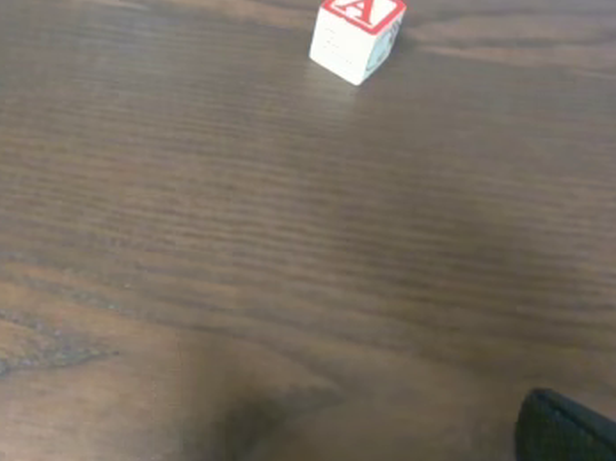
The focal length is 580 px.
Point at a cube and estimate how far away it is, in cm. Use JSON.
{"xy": [355, 29], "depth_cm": 25.4}
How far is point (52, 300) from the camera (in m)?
0.212
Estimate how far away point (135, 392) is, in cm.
19.6
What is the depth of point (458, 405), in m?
0.200
